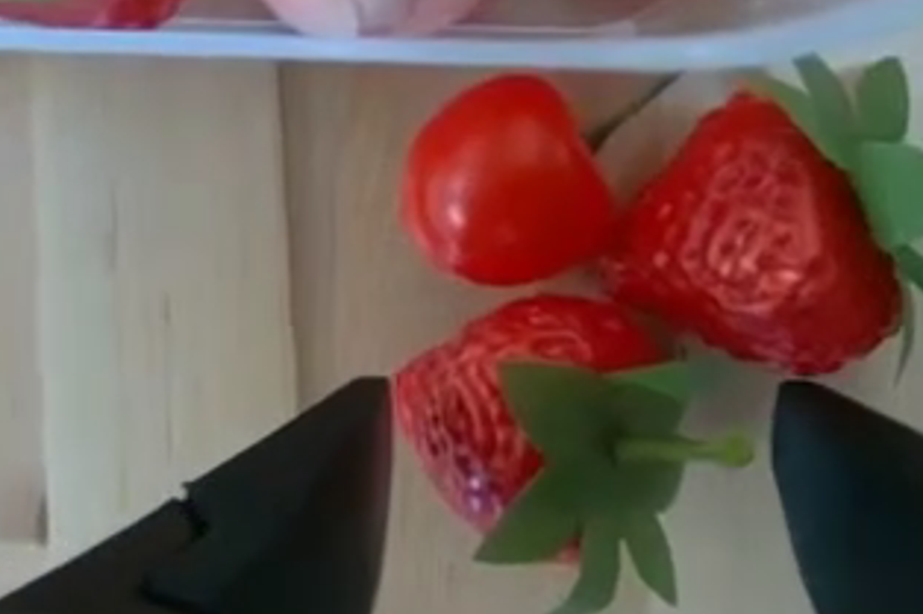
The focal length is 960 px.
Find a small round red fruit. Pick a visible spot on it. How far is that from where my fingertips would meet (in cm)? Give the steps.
Where the fingertips would meet: pixel (587, 422), depth ≈ 11.0 cm
Small round red fruit: pixel (507, 180), depth ≈ 10.2 cm
Forward = object depth − fingertip depth = 10.2 − 11.0 = -0.8 cm
Right of the fingertips ≈ -0.9 cm
Down from the fingertips ≈ -2.7 cm
Distance = √(forward² + right² + down²) = √((-0.8)² + (-0.9)² + (-2.7)²) = 3.0 cm
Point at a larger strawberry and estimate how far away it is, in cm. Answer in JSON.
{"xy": [756, 245], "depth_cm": 9.8}
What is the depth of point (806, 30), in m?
0.12
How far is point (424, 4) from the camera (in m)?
0.10
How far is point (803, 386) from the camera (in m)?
0.10
